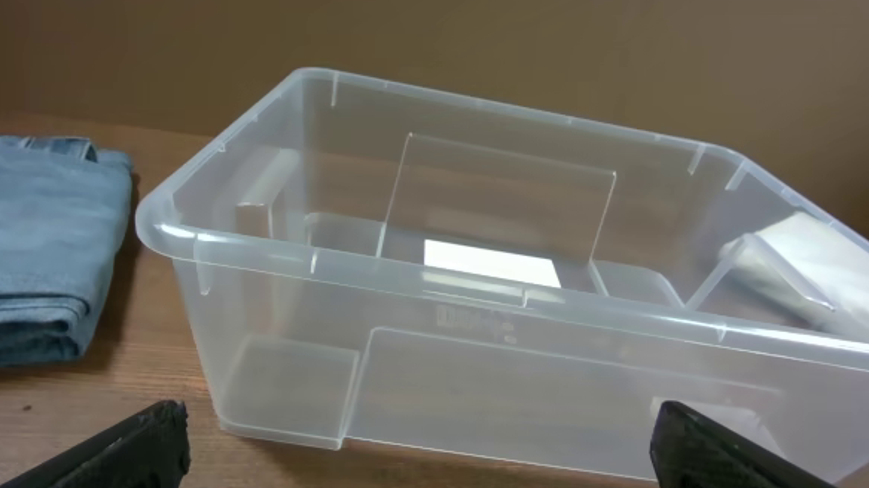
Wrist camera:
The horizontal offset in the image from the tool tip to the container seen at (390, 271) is 12 millimetres left.
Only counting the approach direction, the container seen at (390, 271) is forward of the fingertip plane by 84 millimetres.
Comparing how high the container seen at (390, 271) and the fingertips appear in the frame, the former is higher.
